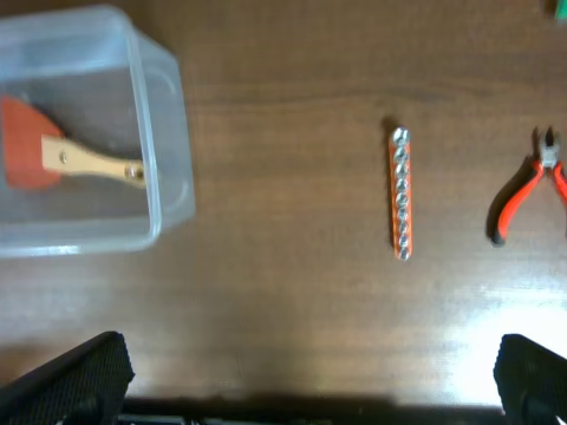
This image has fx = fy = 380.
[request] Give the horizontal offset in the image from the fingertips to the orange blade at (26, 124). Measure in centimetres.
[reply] Estimate: 29.7 centimetres to the left.
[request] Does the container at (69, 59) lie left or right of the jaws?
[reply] The container at (69, 59)? left.
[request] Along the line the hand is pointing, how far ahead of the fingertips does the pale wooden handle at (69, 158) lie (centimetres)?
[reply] The pale wooden handle at (69, 158) is 30.8 centimetres ahead.
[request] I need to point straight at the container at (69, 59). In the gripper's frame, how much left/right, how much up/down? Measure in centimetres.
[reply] The sideways and vertical offset from the gripper's axis to the container at (69, 59) is 24.5 centimetres to the left and 5.1 centimetres up.
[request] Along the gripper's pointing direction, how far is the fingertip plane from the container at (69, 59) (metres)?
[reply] Still 0.339 metres.
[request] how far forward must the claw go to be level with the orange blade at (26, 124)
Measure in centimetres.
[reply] Approx. 32.5 centimetres.
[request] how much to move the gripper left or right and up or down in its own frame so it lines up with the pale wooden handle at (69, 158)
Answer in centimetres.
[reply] The alignment correction needed for the pale wooden handle at (69, 158) in the gripper's own frame is 25.1 centimetres to the left and 4.3 centimetres down.
